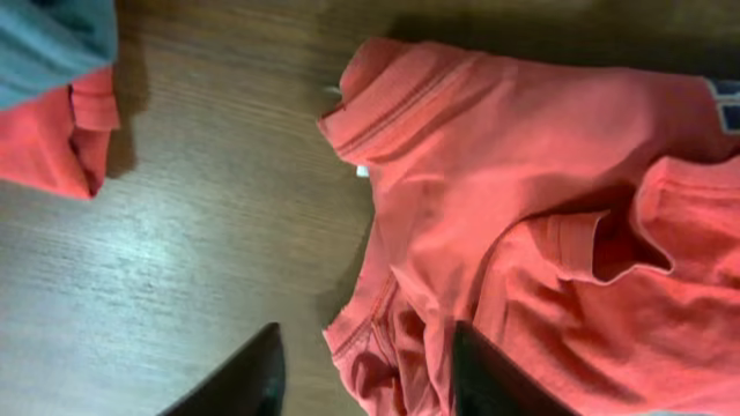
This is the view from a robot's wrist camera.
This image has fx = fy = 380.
If you push the navy garment located at 58,32 toward the centre of the photo, on which side of it are you, left or right?
Options: left | right

left

Is the right half of the image free of the part of the navy garment located at 58,32?
Options: yes | no

yes

